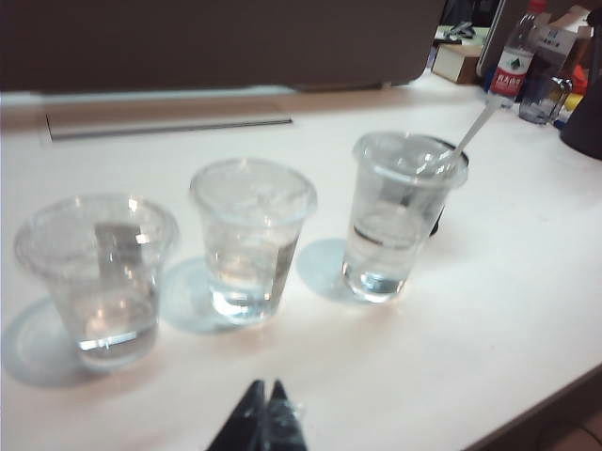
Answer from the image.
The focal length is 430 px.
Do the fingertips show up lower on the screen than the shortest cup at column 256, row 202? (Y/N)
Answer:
Y
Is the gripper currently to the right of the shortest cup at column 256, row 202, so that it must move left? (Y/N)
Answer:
Y
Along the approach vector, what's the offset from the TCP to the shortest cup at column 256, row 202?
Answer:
About 8.5 in
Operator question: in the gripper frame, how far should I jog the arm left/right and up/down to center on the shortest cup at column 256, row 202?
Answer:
Left by 1.2 in / down by 2.2 in
